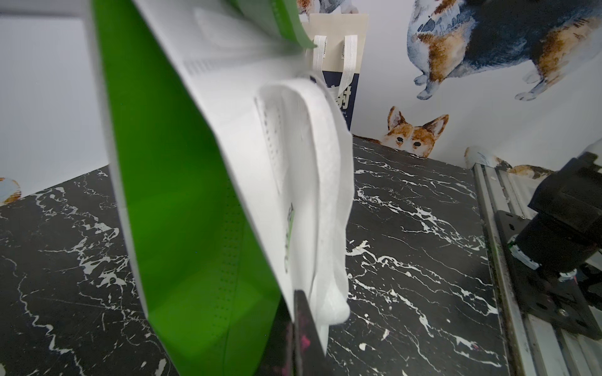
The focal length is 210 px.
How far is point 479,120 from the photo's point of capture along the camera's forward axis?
52.2 centimetres

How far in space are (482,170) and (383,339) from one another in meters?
0.53

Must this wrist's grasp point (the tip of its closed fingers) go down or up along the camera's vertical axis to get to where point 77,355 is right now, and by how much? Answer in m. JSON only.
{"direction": "down", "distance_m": 0.100}

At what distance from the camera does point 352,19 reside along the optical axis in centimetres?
41.8

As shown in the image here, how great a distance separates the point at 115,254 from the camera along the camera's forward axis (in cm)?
28.0

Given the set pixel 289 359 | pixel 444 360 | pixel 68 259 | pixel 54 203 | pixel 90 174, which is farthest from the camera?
pixel 90 174

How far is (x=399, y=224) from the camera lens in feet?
1.22

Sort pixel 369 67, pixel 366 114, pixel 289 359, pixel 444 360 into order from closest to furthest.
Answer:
pixel 289 359, pixel 444 360, pixel 369 67, pixel 366 114

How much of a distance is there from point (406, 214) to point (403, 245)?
7.6 cm

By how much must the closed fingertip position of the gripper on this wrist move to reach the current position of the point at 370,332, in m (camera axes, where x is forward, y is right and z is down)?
(0.138, 0.085, 0.105)

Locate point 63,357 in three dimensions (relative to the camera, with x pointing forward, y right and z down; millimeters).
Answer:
(194, -213, 151)

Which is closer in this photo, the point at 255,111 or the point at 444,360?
the point at 255,111

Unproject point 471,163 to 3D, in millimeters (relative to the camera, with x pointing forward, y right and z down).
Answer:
(572, 481, -50)

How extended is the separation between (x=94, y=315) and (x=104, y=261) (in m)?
0.07

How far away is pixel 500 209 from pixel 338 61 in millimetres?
432

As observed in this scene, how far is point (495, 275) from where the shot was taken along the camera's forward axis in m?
0.30

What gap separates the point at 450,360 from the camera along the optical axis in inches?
8.64

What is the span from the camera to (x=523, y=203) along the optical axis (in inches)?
17.13

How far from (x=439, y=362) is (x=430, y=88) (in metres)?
0.56

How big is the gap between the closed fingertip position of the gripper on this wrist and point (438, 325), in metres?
0.25

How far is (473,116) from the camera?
1.723ft

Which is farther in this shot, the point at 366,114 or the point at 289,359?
the point at 366,114

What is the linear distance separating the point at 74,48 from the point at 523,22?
33.87 inches

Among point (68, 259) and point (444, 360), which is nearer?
point (444, 360)

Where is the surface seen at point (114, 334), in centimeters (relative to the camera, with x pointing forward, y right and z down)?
(21.1, -18.0, 14.2)

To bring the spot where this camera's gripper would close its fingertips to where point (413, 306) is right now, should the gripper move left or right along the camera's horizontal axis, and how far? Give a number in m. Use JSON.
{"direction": "right", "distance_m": 0.147}

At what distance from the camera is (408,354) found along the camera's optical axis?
22.0 cm
